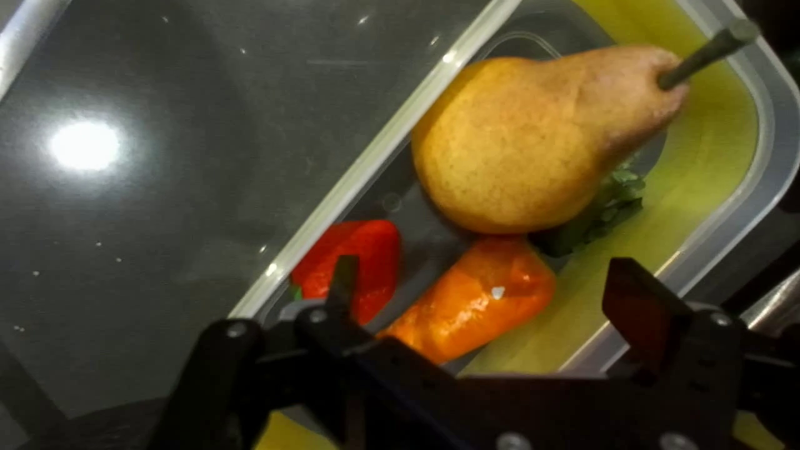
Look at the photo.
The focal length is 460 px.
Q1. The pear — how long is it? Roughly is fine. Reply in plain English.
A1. close to 8 cm

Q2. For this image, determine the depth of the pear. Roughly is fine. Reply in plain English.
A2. Around 14 cm.

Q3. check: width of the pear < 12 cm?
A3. Yes.

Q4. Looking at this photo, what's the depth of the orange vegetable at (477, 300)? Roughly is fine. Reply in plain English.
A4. Somewhere near 19 cm.

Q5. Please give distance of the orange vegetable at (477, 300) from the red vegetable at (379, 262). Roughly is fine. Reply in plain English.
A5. Close to 5 cm.

